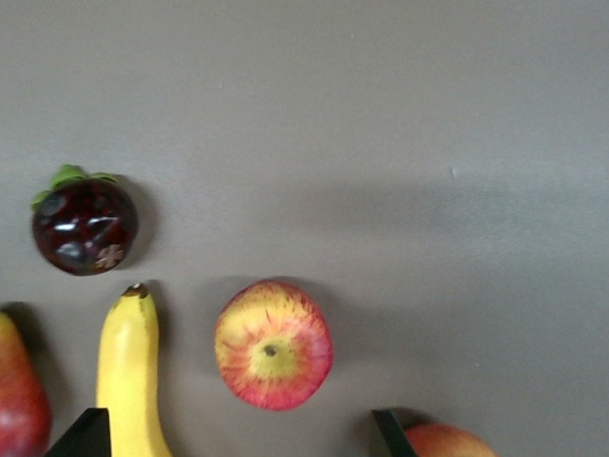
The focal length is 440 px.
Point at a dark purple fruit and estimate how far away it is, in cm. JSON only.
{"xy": [85, 217], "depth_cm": 24.8}
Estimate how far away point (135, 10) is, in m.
0.278
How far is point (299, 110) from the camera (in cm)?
28.5
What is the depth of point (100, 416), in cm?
14.3
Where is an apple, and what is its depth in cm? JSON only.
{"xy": [275, 352], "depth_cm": 24.5}
